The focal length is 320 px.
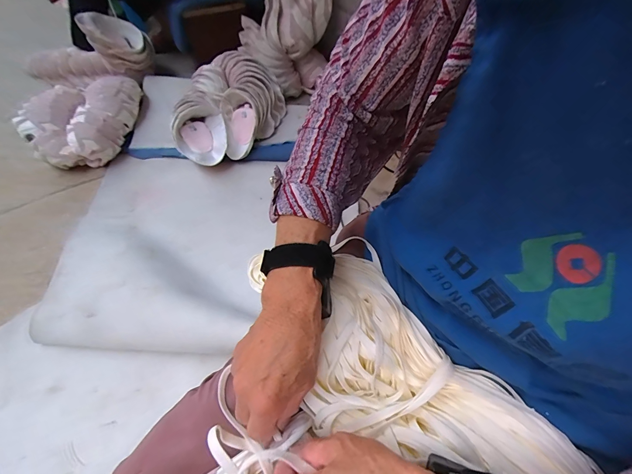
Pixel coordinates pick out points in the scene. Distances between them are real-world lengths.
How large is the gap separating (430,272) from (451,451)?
0.150 metres

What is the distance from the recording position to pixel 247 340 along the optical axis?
11.01 inches

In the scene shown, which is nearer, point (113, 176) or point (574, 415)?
point (574, 415)

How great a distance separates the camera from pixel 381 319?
329 mm

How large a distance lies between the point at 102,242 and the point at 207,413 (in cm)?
70.3

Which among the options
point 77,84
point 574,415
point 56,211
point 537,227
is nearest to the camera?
point 537,227

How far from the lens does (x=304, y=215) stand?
0.930 ft

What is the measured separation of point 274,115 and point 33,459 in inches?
41.97

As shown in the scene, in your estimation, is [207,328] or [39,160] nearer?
[207,328]

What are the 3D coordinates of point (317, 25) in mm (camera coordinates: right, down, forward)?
(7, -744, 1125)

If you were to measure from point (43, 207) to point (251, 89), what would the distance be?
0.767 meters

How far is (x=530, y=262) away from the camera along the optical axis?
0.759ft

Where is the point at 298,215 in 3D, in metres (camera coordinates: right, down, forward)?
(-0.015, -0.019, 0.284)

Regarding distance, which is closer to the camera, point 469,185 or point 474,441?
point 469,185

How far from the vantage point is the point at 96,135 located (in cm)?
104.2

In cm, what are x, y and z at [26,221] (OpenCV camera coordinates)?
(-88.5, -4.6, 97.7)

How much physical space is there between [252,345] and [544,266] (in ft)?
0.755

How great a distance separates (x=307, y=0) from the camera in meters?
1.075

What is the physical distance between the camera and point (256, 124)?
3.447 feet

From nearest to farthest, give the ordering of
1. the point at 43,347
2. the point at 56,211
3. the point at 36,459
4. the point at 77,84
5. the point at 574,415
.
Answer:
1. the point at 574,415
2. the point at 36,459
3. the point at 43,347
4. the point at 56,211
5. the point at 77,84

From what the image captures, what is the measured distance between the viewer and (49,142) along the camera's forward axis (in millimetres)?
1030

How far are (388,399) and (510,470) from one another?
0.104 meters

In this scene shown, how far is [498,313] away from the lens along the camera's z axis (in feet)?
0.811
